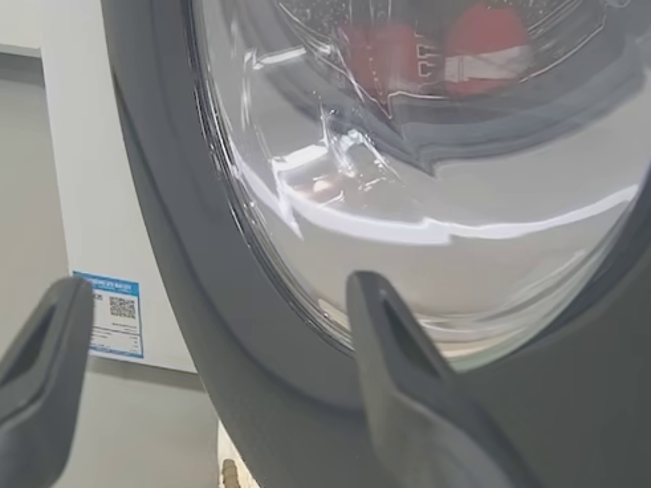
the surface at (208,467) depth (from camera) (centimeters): 57.9
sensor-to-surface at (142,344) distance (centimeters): 60.1
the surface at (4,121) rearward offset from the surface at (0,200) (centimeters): 15.7
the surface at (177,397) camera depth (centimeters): 62.7
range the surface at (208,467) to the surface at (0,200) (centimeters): 47.9
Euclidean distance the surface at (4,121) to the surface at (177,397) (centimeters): 61.6
